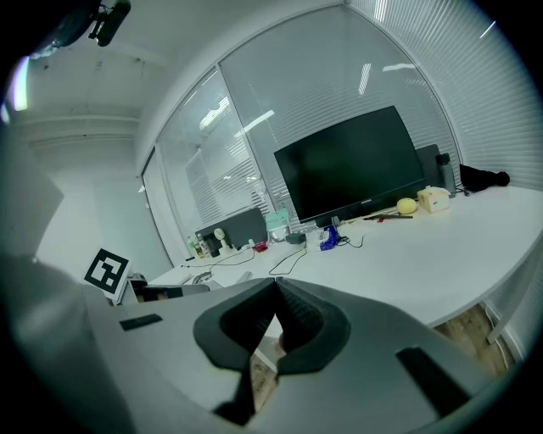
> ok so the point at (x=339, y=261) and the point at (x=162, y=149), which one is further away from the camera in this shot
the point at (x=162, y=149)
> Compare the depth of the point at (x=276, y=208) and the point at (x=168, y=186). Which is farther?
the point at (x=168, y=186)
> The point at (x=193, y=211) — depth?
approx. 1.188 meters
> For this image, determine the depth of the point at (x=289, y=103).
approx. 0.621 meters
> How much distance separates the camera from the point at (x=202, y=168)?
approx. 1.012 meters
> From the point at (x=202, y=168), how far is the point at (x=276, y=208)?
approx. 0.773 meters
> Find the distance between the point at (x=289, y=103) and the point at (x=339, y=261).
approx. 0.861 meters
